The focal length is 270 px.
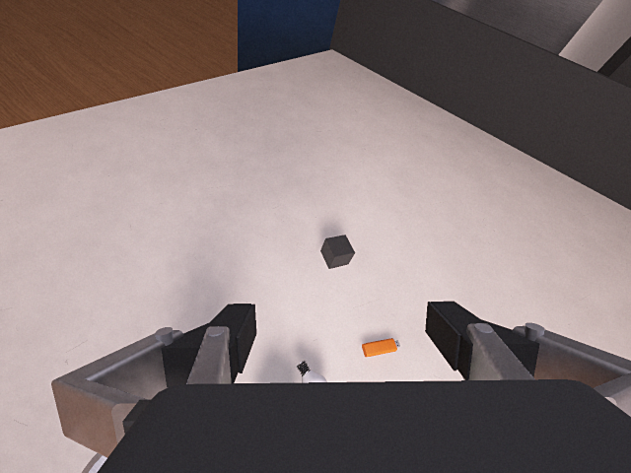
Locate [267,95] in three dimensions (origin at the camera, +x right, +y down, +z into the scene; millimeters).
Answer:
(-112, -333, 639)

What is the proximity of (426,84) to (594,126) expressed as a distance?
417 mm

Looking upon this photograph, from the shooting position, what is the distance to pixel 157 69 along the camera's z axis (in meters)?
2.178

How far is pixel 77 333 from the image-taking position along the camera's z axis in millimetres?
270

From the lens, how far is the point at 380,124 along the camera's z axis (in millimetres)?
672

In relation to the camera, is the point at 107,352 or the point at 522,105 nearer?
the point at 107,352

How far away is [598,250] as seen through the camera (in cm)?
55.1

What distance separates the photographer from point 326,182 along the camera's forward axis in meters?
0.493

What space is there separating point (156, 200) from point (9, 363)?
22.4 cm

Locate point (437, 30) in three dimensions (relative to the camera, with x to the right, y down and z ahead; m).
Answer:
(0.325, -0.551, 0.725)

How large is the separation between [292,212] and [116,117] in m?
0.357

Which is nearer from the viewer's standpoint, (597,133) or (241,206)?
(241,206)

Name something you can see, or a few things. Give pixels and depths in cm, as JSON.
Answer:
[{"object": "plug", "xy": [380, 347], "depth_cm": 32.1}, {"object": "block", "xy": [337, 251], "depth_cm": 36.3}]

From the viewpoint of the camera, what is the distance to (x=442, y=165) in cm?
62.0

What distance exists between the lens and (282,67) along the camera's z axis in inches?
29.47

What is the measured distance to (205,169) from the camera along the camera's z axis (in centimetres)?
44.6

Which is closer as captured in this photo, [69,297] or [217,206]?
[69,297]

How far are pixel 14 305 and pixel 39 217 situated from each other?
11.8cm
